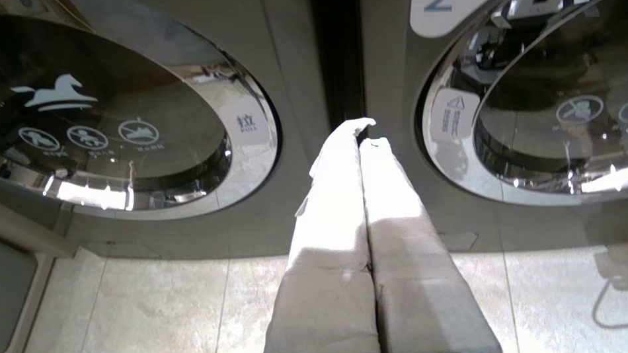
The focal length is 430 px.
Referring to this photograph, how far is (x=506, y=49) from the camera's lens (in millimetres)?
454

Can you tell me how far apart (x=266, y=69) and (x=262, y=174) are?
0.258m

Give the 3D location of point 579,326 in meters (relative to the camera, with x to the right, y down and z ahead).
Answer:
(0.577, 0.329, 0.941)

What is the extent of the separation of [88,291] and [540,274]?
114.9 centimetres

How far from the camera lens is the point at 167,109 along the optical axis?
572 mm

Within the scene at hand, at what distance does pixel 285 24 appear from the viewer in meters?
0.456

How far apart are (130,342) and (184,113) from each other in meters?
0.763

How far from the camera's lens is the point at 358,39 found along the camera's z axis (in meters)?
0.510

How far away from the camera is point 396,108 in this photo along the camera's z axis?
55.6cm

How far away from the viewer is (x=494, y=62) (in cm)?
47.1

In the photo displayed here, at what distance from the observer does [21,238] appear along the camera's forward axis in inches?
42.61

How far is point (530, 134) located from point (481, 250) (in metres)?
0.485

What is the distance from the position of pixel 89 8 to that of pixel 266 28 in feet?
0.556

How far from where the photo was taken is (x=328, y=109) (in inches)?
24.66

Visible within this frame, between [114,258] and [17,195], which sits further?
[114,258]

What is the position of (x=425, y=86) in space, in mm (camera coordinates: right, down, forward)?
(129, -107, 512)

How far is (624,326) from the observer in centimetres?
92.9

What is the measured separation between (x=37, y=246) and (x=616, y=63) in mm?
1295

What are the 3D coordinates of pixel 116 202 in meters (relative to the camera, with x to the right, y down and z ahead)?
(-0.366, 0.047, 0.790)

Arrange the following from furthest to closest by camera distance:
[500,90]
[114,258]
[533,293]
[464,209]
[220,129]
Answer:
[114,258], [533,293], [464,209], [220,129], [500,90]

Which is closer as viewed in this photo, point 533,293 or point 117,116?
point 117,116

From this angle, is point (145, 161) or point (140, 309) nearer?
point (145, 161)

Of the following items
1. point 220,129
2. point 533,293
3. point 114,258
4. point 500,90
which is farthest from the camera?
point 114,258
